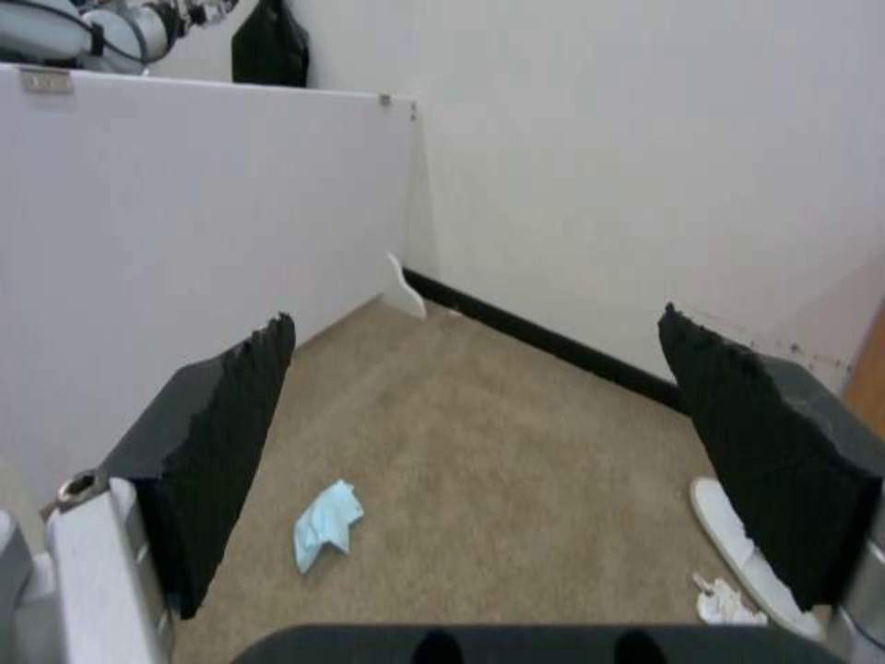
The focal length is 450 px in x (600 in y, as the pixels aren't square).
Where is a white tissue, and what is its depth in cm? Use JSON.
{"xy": [336, 508], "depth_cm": 65.2}
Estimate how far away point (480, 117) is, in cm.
114.5
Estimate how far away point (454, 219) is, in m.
1.250
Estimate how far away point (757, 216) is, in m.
0.947
